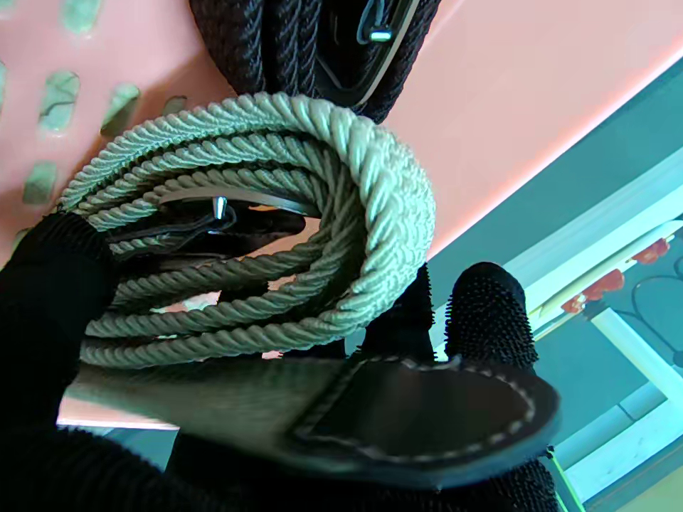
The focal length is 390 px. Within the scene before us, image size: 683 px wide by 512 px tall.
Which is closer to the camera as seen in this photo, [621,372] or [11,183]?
[11,183]

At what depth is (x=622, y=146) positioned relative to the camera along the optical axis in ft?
1.520

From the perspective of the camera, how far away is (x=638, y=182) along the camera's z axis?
44.6 centimetres

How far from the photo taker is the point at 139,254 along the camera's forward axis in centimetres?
9.4

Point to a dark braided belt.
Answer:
(314,50)

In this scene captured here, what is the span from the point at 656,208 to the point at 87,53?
514 mm

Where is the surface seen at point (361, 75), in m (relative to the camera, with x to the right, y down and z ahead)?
(0.005, -0.048, 0.106)

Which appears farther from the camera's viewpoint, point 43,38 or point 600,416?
point 600,416

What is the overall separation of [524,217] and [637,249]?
0.108 meters

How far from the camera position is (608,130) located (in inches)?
18.56

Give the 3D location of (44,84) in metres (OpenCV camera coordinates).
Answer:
(-0.074, -0.043, 0.089)

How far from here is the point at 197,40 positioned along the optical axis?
0.106 m

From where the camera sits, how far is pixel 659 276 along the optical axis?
41.2cm

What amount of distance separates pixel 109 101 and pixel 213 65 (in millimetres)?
32

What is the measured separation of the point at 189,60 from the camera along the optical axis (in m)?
0.109

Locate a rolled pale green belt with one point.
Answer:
(279, 235)

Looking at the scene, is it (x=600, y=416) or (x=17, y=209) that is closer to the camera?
(x=17, y=209)

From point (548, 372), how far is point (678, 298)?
145 millimetres

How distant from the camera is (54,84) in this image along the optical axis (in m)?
0.091
